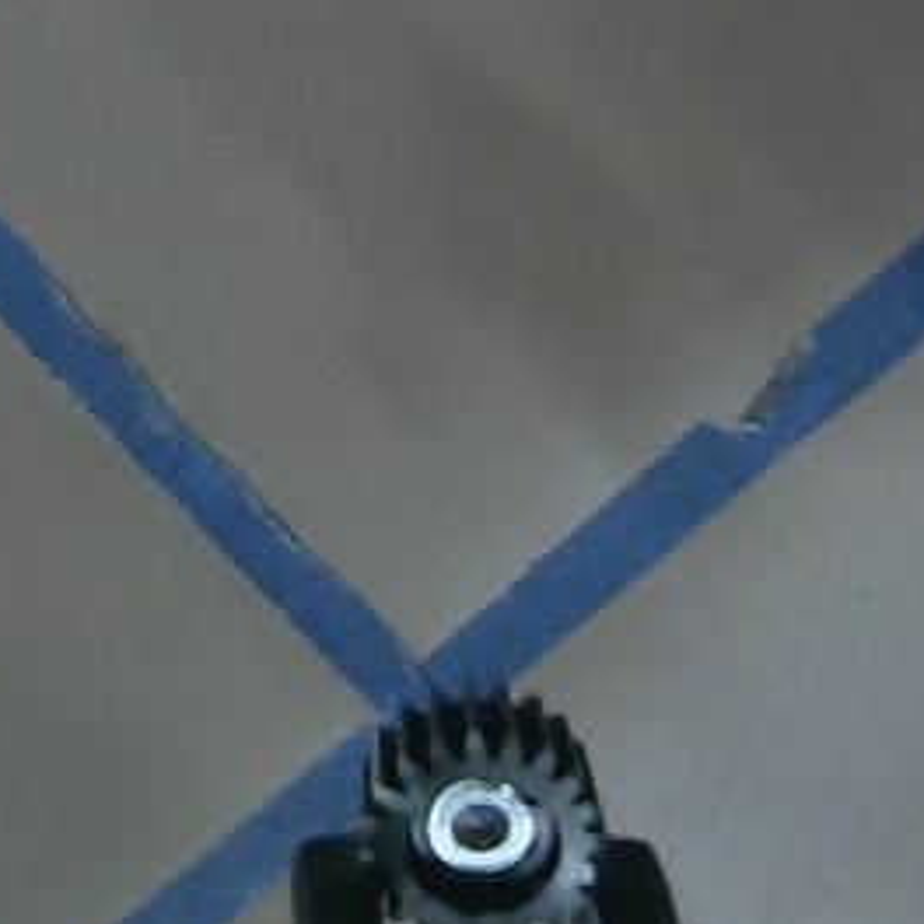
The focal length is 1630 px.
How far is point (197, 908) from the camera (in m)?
0.232
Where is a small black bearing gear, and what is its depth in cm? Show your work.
Pixel: (481, 810)
Opposite edges: (376, 843), (591, 796)
Span in the image = √((591 − 376)² + (843 − 796)²) = 220 px
Real span ≈ 2.2 cm
Distance from the camera = focal length × real span ÷ span in the image = 1630 × 2.2 ÷ 220 = 16.3 cm
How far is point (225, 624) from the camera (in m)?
0.221
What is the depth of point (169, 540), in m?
0.220
